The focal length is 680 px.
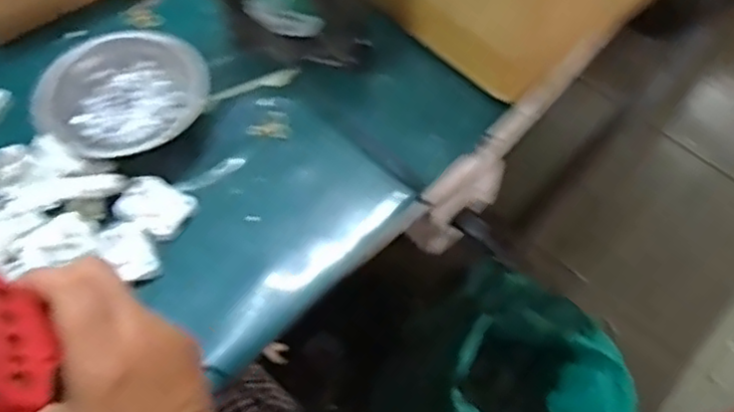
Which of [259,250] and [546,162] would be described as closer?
[259,250]

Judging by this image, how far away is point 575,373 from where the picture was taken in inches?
31.56

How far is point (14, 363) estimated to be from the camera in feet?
0.98

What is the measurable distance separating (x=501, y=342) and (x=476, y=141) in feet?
1.25

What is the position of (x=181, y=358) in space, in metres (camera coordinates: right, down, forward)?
(-0.093, 0.077, 0.355)

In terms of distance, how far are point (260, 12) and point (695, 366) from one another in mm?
1019

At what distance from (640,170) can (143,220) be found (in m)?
1.19

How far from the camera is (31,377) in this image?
30.5cm

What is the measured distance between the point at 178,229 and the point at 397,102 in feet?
0.70

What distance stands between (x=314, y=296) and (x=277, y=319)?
3.6cm

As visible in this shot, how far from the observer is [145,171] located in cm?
56.0

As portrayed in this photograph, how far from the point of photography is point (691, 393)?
1.16 meters

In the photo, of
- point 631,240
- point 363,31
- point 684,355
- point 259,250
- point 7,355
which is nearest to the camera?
point 7,355

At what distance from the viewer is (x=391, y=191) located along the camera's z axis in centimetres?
57.5

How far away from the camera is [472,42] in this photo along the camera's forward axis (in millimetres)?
576

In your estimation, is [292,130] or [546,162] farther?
[546,162]

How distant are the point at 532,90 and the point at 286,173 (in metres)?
0.23

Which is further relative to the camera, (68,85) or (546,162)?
(546,162)

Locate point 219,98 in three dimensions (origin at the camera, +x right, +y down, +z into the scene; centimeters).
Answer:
(-12.6, -9.4, 60.6)

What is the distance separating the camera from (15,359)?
30.2 centimetres

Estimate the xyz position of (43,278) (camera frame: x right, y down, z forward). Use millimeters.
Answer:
(-152, 34, 339)

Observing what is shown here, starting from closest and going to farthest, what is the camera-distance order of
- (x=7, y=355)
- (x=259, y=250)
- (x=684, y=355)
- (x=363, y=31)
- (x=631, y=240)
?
(x=7, y=355) < (x=259, y=250) < (x=363, y=31) < (x=684, y=355) < (x=631, y=240)

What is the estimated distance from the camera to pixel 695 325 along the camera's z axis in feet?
4.25
